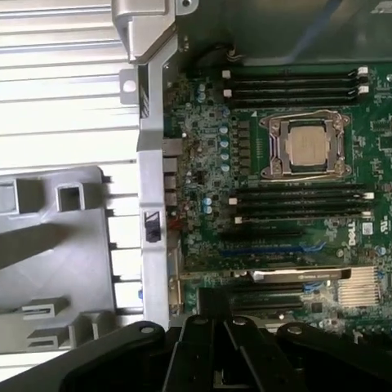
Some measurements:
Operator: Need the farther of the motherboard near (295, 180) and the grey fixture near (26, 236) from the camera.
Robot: the motherboard
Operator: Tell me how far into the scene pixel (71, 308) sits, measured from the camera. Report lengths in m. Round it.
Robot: 0.37 metres
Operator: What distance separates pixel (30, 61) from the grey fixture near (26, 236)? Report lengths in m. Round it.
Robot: 0.22 metres
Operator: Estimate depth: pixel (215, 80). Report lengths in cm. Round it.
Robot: 36 centimetres
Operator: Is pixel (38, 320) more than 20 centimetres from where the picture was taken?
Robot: yes
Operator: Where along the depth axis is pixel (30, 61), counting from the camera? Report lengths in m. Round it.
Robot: 0.38 metres
